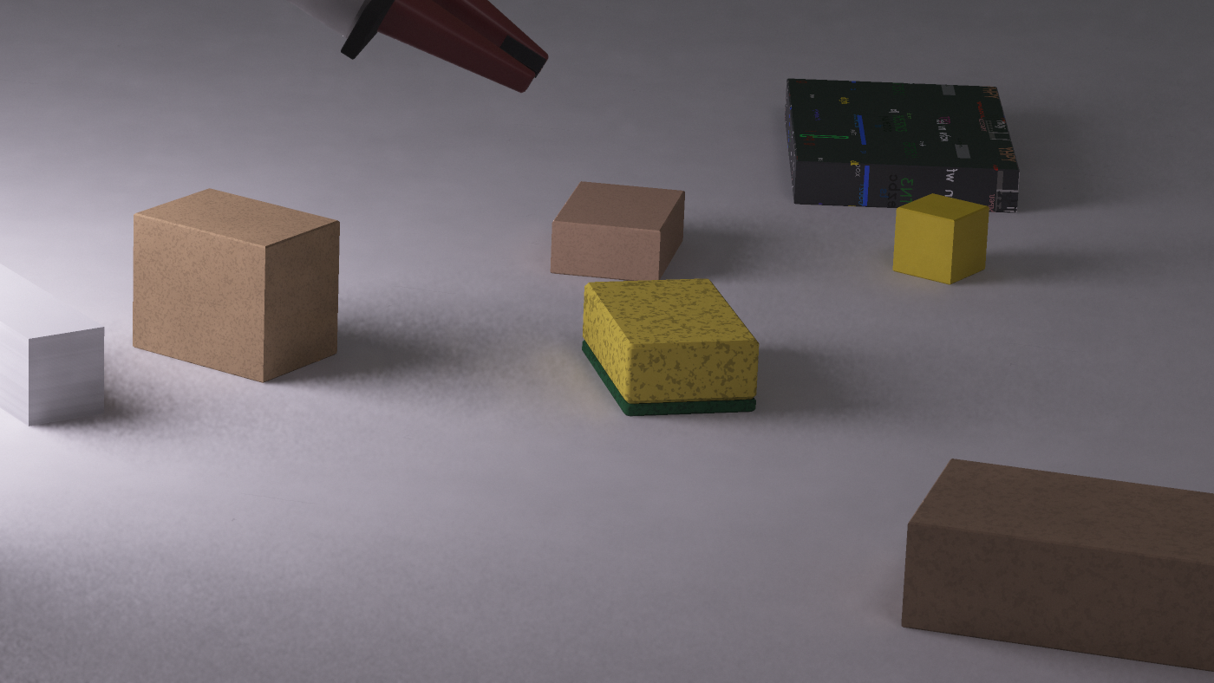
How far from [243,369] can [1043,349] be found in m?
0.399

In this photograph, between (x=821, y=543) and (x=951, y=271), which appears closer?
(x=821, y=543)

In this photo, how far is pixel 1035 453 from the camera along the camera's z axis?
2.174m

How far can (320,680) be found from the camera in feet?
6.181

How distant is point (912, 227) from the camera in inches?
95.12

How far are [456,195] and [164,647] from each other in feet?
2.156

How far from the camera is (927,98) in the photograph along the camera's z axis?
266.0 centimetres

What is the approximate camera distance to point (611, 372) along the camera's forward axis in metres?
2.224

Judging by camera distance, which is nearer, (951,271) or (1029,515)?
(1029,515)

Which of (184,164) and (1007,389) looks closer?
(1007,389)

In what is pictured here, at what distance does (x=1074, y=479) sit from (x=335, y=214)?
23.84 inches

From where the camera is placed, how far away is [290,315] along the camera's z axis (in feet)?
7.316

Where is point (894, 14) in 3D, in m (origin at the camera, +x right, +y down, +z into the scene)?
(0.180, -0.205, 2.936)

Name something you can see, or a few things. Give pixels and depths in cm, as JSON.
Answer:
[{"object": "sponge", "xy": [669, 347], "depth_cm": 219.3}, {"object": "block", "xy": [941, 238], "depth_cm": 240.7}]

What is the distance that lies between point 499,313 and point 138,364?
0.646 ft

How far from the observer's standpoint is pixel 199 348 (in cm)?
224.2

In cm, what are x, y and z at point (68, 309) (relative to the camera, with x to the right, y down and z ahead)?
(-25.0, -1.5, 218.3)

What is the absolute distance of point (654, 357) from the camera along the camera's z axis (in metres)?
2.193
